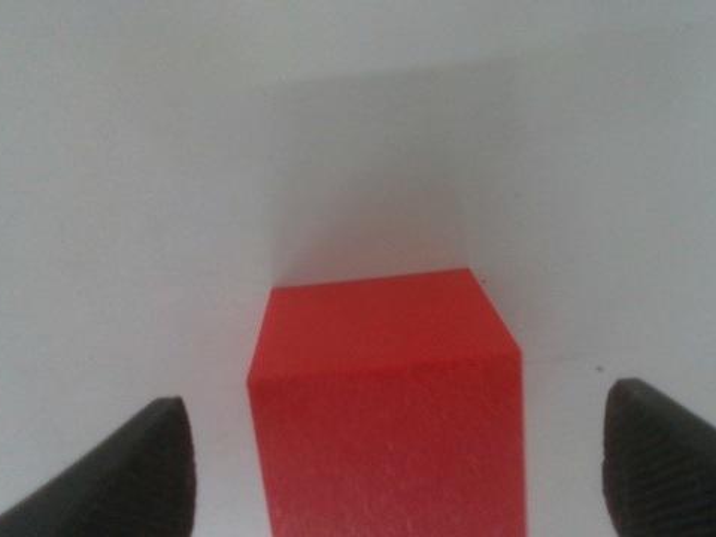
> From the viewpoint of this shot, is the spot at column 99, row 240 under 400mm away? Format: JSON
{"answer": true}
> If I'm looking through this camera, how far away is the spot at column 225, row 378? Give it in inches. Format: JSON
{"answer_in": 6.8}
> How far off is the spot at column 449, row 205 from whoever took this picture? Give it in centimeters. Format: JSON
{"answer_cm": 16.0}
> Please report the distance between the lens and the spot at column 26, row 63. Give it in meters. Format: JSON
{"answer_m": 0.152}
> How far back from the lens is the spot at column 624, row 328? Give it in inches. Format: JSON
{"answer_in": 6.7}
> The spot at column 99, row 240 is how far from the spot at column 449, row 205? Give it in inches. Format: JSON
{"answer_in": 3.3}
